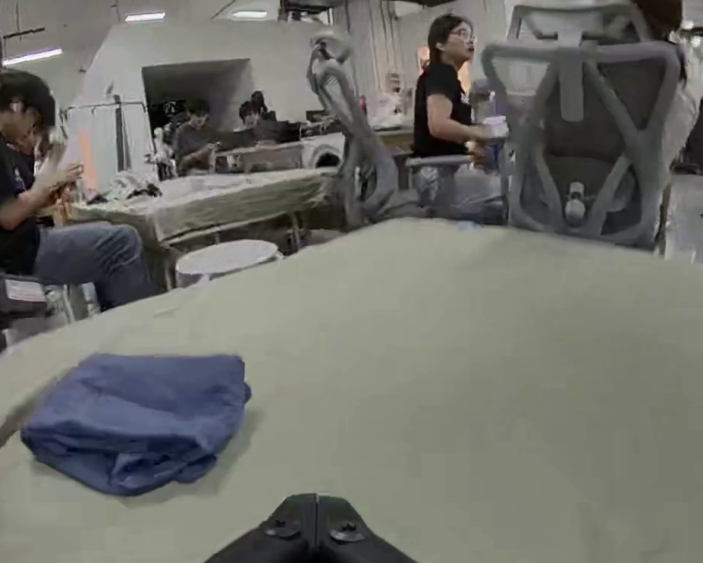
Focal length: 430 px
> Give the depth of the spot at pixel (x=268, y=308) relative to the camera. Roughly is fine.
78 centimetres.
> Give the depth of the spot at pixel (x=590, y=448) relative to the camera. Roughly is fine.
36 centimetres.
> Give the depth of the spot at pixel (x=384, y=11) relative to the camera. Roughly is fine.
657 centimetres.
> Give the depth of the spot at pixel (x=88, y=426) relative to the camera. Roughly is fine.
35 centimetres.
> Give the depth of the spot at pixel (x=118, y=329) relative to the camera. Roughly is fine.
74 centimetres.
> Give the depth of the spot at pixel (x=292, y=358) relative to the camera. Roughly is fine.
58 centimetres.
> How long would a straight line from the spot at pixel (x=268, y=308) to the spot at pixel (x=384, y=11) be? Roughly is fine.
751 centimetres.
